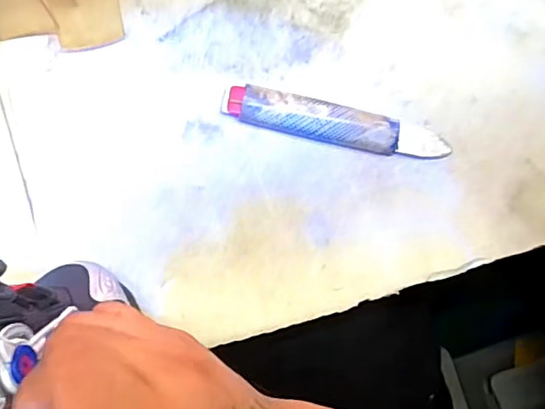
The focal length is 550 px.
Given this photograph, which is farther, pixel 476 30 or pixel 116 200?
pixel 476 30

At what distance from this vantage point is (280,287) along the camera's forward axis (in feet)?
1.26

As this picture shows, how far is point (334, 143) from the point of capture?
1.295ft

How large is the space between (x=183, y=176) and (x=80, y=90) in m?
0.10

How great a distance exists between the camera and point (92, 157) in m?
0.38

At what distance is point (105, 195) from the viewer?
0.38 metres

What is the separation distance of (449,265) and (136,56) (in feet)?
0.89

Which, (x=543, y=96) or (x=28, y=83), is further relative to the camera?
(x=543, y=96)

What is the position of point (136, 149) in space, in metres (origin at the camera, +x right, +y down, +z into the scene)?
(-0.096, -0.039, 0.383)

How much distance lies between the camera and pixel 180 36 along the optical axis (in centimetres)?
39.4

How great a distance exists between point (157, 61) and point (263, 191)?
121 mm

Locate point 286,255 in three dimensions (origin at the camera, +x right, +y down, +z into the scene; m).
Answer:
(0.009, 0.036, 0.388)

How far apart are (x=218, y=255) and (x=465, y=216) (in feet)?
0.60

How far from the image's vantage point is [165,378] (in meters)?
0.20

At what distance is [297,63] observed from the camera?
15.90 inches

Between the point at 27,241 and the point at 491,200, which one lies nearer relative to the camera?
the point at 27,241

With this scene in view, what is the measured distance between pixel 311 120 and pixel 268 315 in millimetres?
139

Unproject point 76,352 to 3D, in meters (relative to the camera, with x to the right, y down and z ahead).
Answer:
(-0.070, 0.053, 0.195)

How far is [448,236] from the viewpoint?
40.4cm

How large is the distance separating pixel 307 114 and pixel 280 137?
2.5 cm

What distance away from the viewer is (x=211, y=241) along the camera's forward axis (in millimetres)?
381
